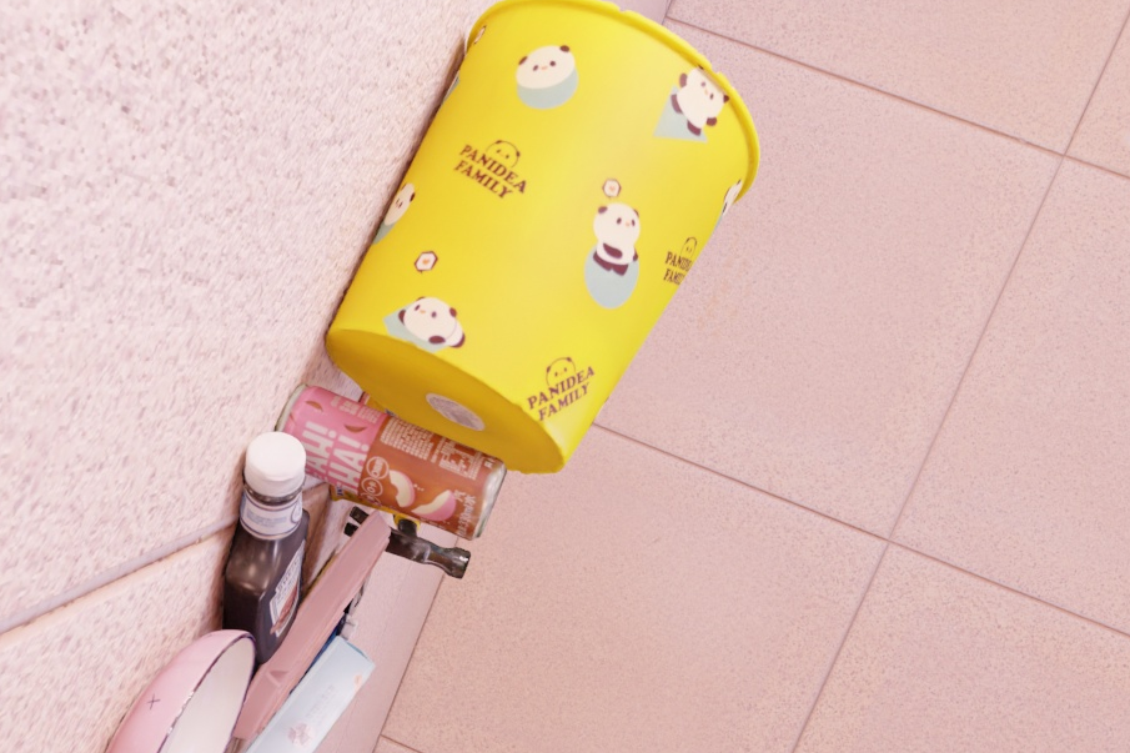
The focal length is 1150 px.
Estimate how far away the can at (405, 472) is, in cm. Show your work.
Edges: (278, 421), (493, 507)
True span ≈ 15.2 cm
Span in pixels = √((493 - 278)² + (507 - 421)²) = 232 px
Distance from the camera = focal length × true span / span in pixels = 1150 × 15.2 / 232 = 75.3 cm
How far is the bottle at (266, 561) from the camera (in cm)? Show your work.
Edges: (283, 433), (257, 664)
True span ≈ 15.3 cm
Span in pixels = √((283 - 257)² + (664 - 433)²) = 232 px
Distance from the camera = focal length × true span / span in pixels = 1150 × 15.3 / 232 = 75.8 cm
